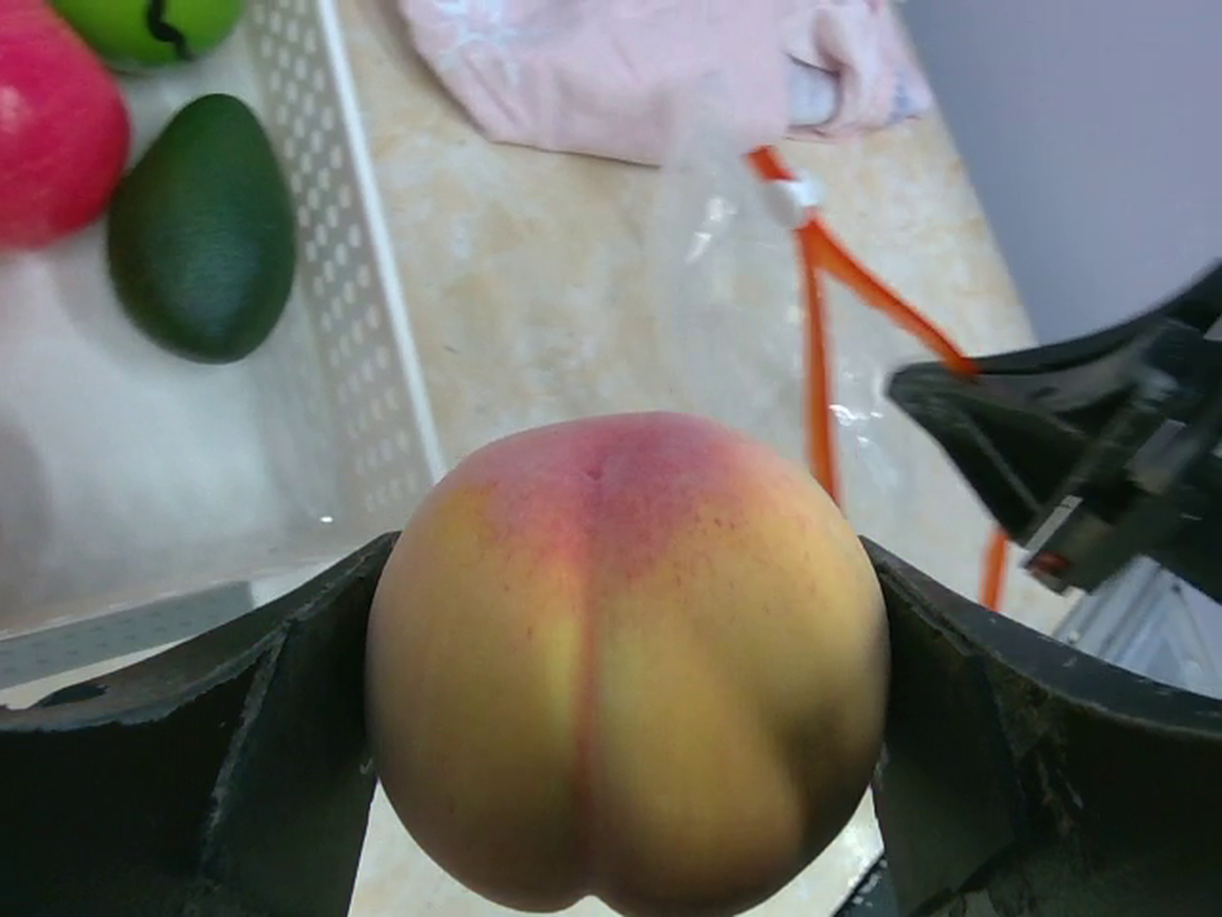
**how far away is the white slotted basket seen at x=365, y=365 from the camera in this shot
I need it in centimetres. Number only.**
26.3

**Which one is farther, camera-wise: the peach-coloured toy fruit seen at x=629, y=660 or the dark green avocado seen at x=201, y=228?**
dark green avocado

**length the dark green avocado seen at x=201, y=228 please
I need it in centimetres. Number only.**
9.3

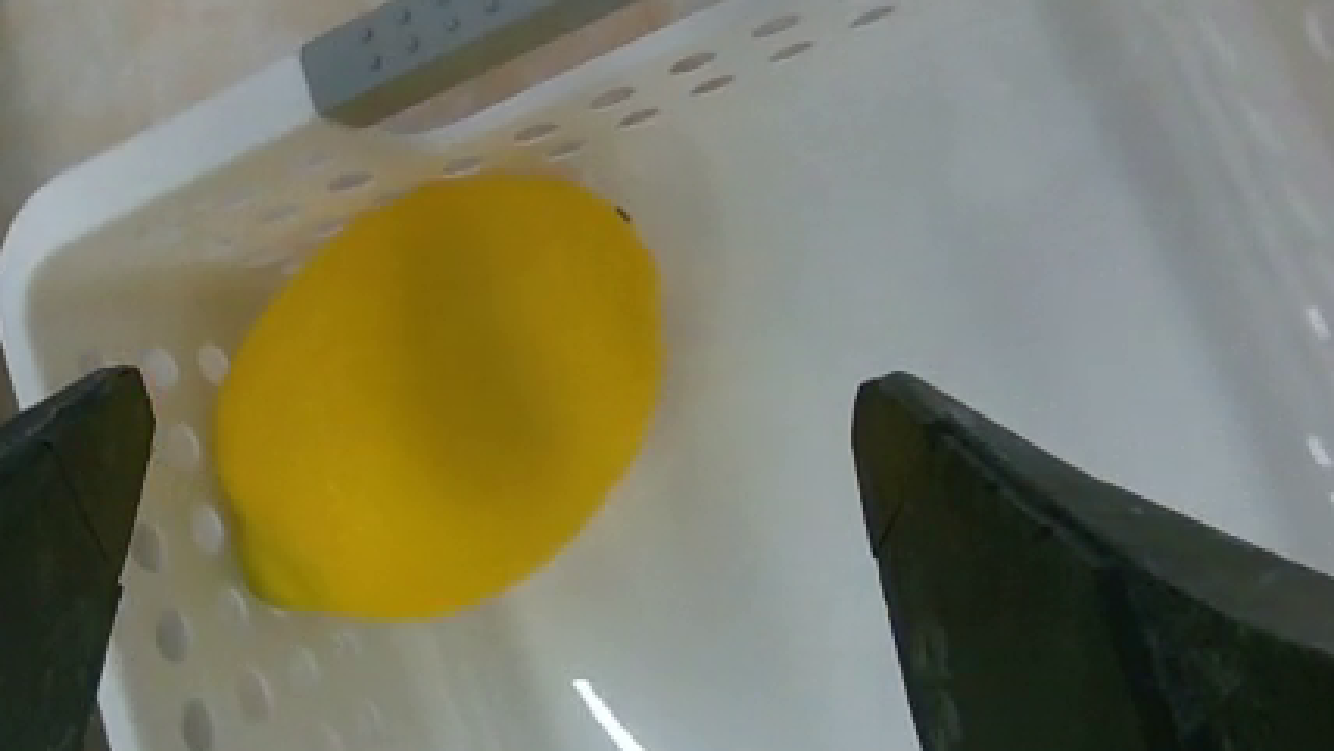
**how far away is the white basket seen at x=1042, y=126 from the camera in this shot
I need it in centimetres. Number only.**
21.4

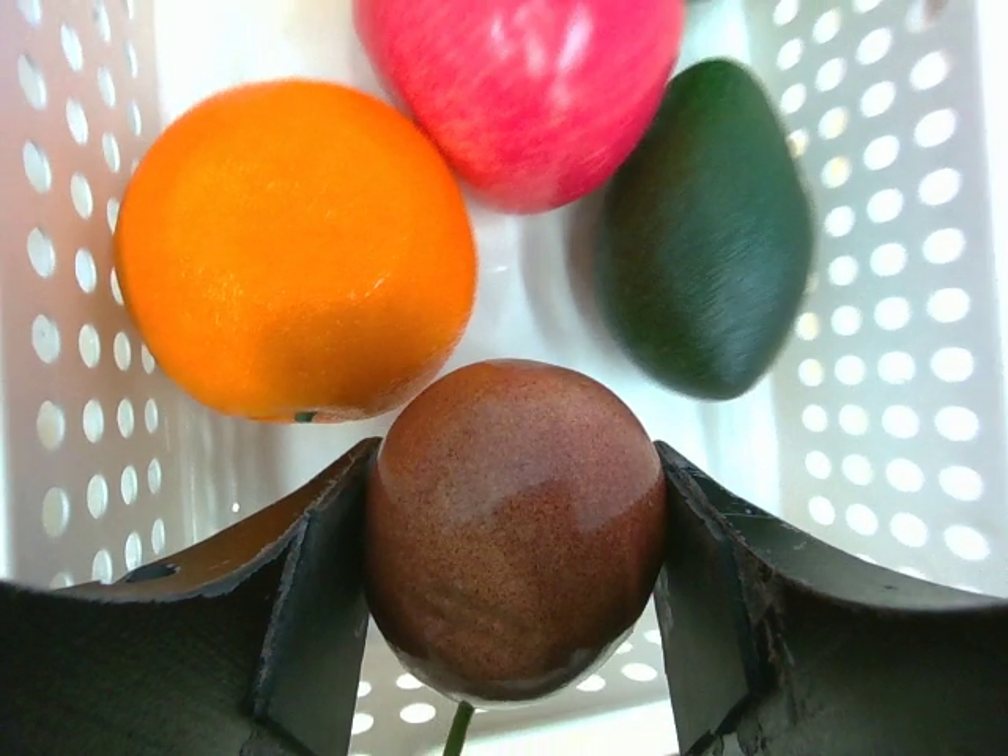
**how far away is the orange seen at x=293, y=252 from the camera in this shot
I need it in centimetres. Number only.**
11.2

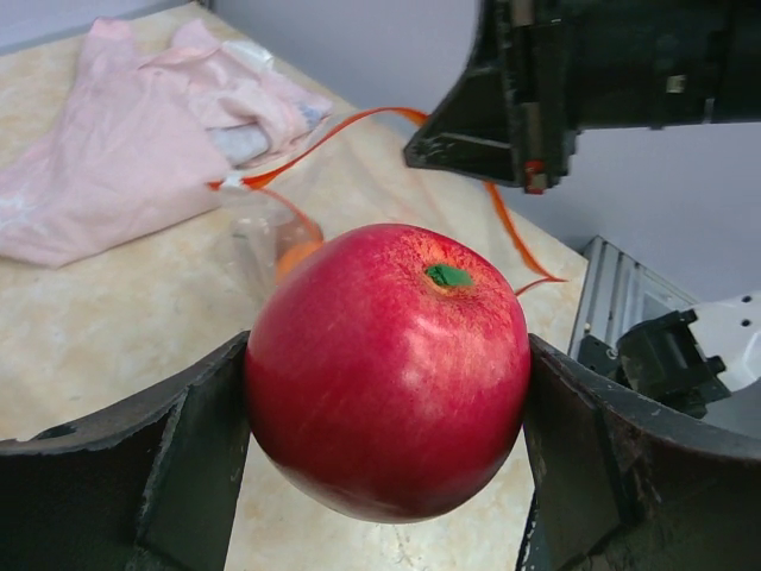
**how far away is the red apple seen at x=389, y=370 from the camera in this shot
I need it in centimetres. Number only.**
9.4

